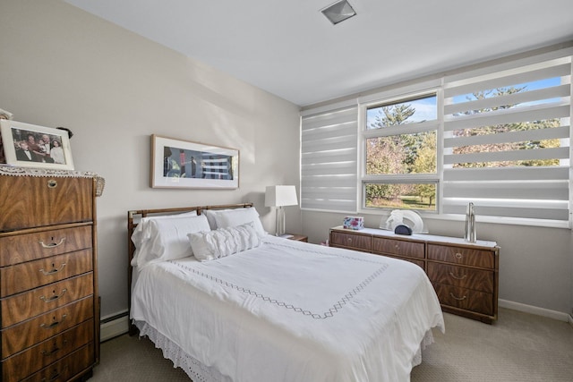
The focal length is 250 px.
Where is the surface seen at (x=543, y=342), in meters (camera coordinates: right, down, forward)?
(2.15, 1.27, 2.10)

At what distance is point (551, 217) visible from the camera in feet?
8.16

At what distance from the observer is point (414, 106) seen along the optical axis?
10.9 ft

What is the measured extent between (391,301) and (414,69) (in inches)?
107

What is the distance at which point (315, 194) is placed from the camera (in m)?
4.14

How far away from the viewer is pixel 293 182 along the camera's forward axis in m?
4.18

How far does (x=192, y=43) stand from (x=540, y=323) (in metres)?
4.28

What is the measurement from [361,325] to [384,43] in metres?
2.47

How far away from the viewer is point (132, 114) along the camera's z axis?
7.50 feet

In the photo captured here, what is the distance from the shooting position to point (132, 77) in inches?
90.0

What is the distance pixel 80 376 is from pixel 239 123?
2.74 metres

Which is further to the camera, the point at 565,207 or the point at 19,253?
the point at 565,207

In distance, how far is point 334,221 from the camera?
3.93 meters

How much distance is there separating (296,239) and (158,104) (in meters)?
2.29

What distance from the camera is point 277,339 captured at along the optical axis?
1090mm

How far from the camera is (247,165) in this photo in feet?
11.1

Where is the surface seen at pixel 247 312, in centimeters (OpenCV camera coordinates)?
(-20, 61, 126)

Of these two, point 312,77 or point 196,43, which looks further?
point 312,77

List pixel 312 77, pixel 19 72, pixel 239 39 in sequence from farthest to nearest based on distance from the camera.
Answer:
pixel 312 77 → pixel 239 39 → pixel 19 72

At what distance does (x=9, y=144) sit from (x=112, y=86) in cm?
96

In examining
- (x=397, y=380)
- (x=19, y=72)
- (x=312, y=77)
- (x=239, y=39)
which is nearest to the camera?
(x=397, y=380)

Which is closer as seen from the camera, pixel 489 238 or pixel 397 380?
pixel 397 380

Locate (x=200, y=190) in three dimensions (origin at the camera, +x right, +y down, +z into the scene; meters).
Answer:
(-0.97, -0.01, 2.84)
